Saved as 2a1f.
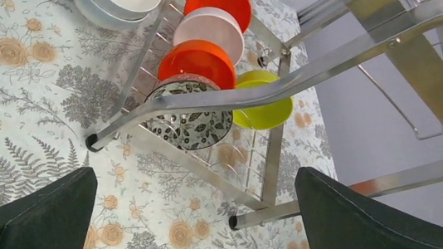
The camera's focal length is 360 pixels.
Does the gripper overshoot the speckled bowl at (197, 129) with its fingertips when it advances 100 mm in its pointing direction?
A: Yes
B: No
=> B
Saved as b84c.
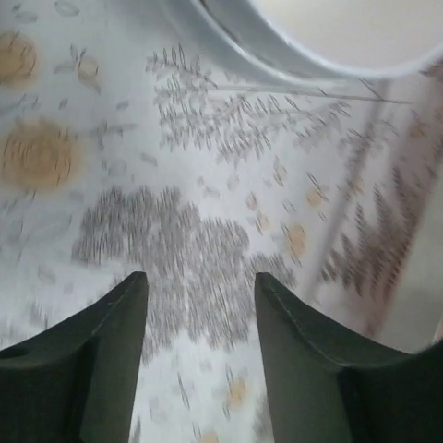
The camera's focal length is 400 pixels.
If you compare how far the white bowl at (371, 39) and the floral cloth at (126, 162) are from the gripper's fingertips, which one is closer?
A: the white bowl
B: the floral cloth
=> B
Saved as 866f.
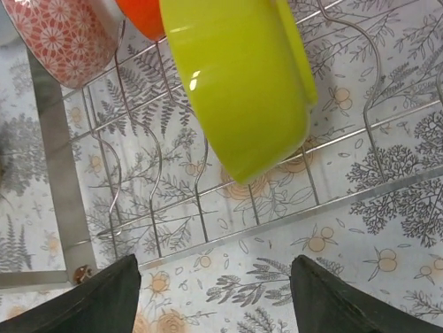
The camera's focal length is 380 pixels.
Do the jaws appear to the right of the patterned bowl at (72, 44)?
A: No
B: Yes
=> B
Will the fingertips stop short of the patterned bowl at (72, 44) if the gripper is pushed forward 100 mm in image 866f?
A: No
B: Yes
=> B
